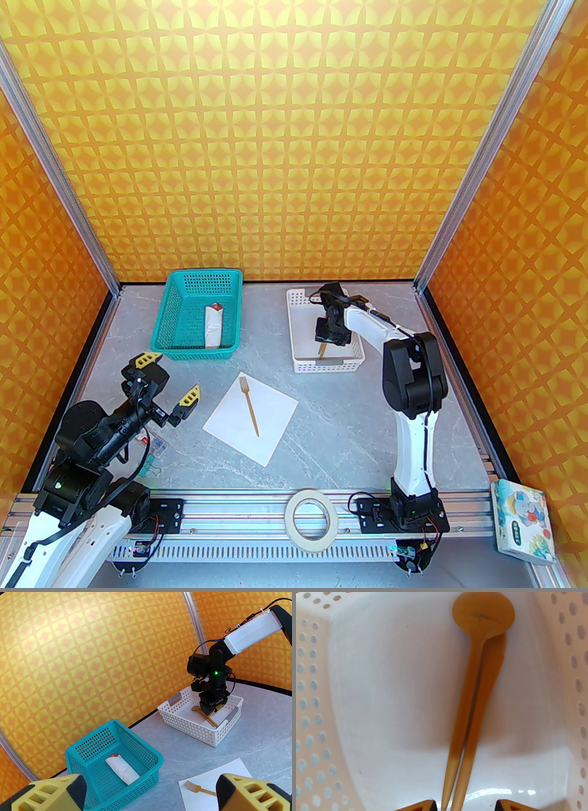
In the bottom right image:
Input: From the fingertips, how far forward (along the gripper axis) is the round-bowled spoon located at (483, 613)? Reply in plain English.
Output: To be level with the round-bowled spoon located at (483, 613), the gripper must still advance 0.061 m.
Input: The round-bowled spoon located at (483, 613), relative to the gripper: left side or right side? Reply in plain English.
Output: Relative to my fingers, the round-bowled spoon located at (483, 613) is on my right.
